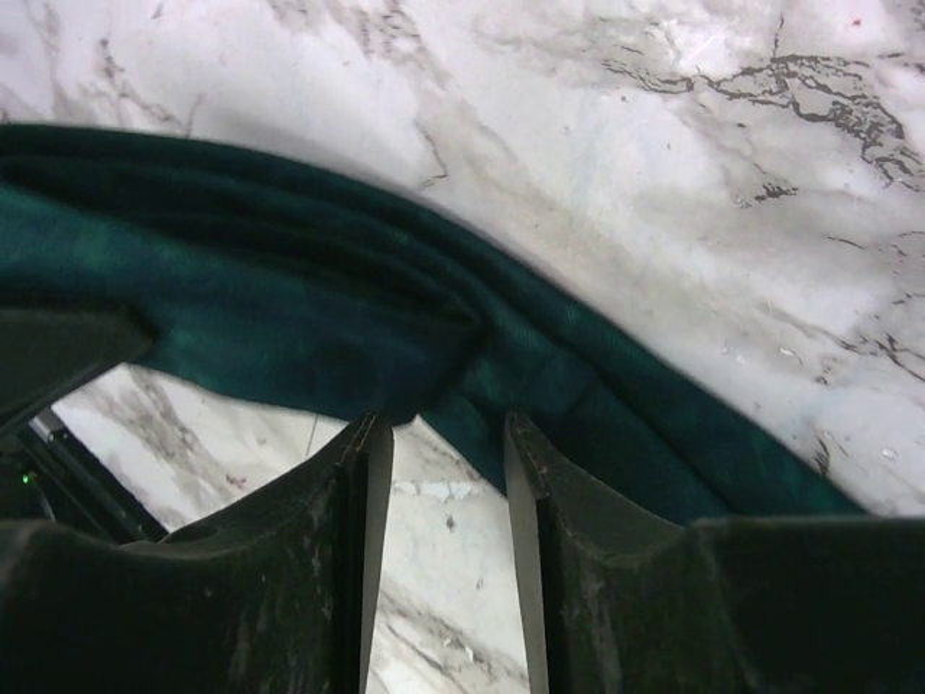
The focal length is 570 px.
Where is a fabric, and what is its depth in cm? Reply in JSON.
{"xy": [299, 288], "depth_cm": 13.8}
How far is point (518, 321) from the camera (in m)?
0.151
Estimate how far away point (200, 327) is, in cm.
13.9
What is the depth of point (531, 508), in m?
0.088
